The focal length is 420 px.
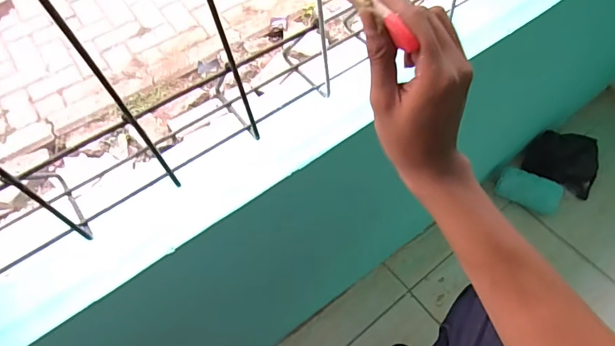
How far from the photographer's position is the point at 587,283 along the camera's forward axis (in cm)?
100.5

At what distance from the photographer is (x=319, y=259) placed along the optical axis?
40.07 inches

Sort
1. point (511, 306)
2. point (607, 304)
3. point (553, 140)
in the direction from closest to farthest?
point (511, 306)
point (607, 304)
point (553, 140)

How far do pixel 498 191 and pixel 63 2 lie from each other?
2.072 m

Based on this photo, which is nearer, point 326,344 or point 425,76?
point 425,76

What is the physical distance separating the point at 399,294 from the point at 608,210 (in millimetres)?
651

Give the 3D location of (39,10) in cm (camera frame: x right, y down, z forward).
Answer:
(-117.1, -71.6, 199.8)

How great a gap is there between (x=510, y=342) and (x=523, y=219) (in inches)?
36.11

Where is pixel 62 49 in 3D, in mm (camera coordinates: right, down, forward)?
(-1016, -517, 1886)

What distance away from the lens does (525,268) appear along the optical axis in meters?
0.299

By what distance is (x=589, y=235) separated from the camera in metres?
1.098

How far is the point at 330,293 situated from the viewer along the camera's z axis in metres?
1.043

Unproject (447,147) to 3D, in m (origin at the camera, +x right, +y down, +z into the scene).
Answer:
(0.108, -0.019, 0.314)

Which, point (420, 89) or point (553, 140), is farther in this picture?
point (553, 140)

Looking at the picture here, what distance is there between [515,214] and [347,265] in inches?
19.79

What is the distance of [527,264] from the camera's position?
0.300 m

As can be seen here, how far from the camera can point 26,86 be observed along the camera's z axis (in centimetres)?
180.4

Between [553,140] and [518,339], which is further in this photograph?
[553,140]

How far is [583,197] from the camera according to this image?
1.129m

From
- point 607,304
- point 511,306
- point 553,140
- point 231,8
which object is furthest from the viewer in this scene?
point 231,8

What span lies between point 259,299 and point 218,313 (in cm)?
9.2

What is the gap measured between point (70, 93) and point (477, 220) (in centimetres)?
185.9

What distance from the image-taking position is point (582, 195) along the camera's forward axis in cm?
113.0
